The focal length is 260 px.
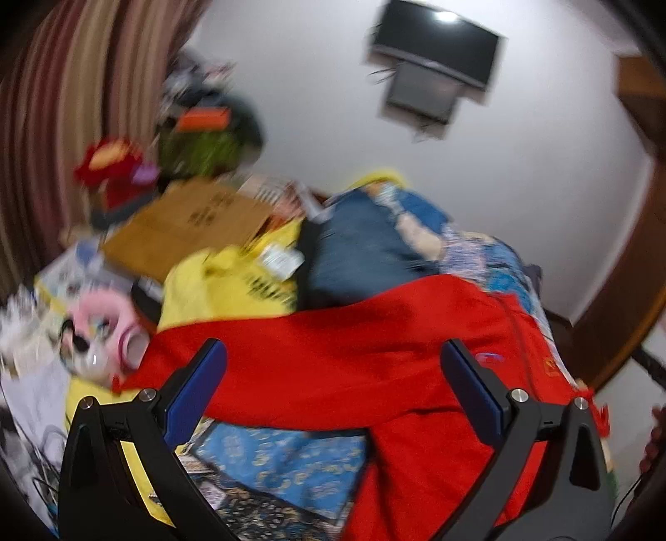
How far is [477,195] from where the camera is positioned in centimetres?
137.8

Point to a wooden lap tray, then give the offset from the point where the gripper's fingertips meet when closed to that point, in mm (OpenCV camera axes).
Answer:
[183, 225], offset (-381, -144, 433)

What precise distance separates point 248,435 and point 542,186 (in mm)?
1897

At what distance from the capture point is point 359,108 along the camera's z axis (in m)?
1.29

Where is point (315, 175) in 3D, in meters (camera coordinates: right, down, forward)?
(-0.118, -0.594, 1.569)

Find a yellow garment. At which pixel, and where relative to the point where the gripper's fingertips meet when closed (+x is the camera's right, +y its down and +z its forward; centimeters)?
[225, 287], offset (-16.7, -0.5, 23.7)

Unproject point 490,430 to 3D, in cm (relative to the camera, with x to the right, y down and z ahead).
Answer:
(5.4, 5.6, 6.2)

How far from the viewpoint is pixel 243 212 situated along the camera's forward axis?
726 mm

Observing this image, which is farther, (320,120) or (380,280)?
(320,120)

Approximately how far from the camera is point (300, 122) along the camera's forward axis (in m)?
1.40

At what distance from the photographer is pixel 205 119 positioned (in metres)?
1.04

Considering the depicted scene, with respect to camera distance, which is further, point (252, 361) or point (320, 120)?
point (320, 120)

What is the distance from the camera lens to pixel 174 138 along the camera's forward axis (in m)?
1.11

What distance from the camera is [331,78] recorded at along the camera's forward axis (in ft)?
3.99

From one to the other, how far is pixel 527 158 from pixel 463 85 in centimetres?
59.8

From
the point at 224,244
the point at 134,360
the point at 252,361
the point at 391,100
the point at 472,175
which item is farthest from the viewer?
the point at 472,175

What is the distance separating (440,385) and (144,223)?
71.1 centimetres

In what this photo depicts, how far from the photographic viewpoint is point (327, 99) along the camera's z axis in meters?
1.29

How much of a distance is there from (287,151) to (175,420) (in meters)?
1.68
